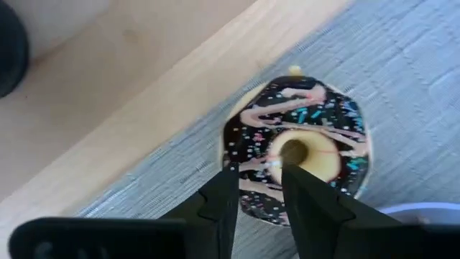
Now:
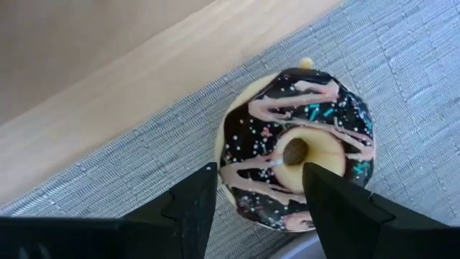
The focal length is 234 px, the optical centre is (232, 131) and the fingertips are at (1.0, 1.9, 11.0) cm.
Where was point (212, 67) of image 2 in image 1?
[232, 79]
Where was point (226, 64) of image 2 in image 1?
[244, 76]
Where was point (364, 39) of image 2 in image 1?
[373, 34]
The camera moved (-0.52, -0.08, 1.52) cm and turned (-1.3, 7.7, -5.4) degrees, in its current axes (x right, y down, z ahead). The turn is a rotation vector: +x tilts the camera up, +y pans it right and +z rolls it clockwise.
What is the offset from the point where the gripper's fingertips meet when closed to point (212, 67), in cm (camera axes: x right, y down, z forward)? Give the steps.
Match in image 1: (232, 79)
Lens distortion: small
Corrected for the turn = (232, 79) rotated by (1.3, -7.7, 5.4) degrees = (206, 72)
Disparity in x = 206 - 212 = -6 px, too small to triangulate
Estimated depth ≈ 12.4 cm
Right of the camera = (x - centre x) · depth / focal length = (212 - 232) · 12.4 / 234 = -1.1 cm
Down from the camera = (y - centre y) · depth / focal length = (67 - 131) · 12.4 / 234 = -3.4 cm
From the fingertips = (right, down, depth) - fingertips = (-1.1, -3.4, 12.4) - (1.0, 1.9, 11.0) = (-2.1, -5.3, 1.4) cm
Between the fingers? no
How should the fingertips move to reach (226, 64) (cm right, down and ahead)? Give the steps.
Match in image 1: (244, 76)
Lens distortion: small
Corrected for the turn = (244, 76) rotated by (1.3, -7.7, 5.4) degrees = (218, 70)
Disparity in x = 218 - 226 = -8 px, too small to triangulate
Estimated depth ≈ 12.5 cm
Right of the camera = (x - centre x) · depth / focal length = (226 - 232) · 12.5 / 234 = -0.3 cm
Down from the camera = (y - centre y) · depth / focal length = (64 - 131) · 12.5 / 234 = -3.6 cm
From the fingertips = (right, down, depth) - fingertips = (-0.3, -3.6, 12.5) - (1.0, 1.9, 11.0) = (-1.3, -5.5, 1.5) cm
Between the fingers? no
